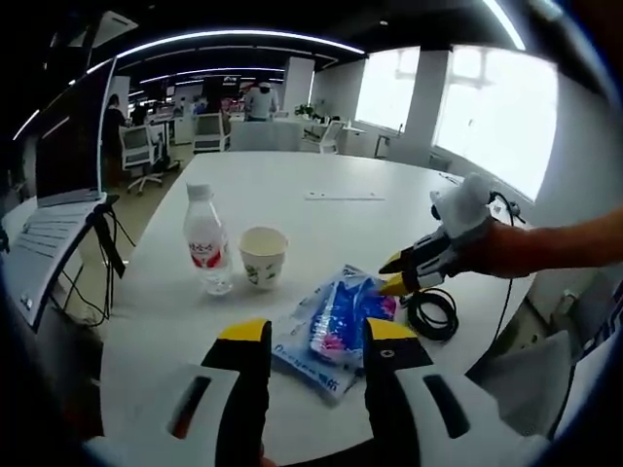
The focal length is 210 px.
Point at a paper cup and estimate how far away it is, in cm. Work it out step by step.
Position in the image: (263, 243)
Edges: (253, 284), (267, 228)
Apparent size = sqrt((267 - 253)**2 + (284 - 228)**2) = 58 px
True size ~ 8.9 cm
Distance = focal length * true size / apparent size = 210 * 8.9 / 58 = 32.2 cm
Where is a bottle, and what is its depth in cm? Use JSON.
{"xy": [204, 231], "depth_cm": 21.7}
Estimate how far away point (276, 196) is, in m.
0.59
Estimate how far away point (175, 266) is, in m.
0.31
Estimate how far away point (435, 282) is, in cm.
22.5
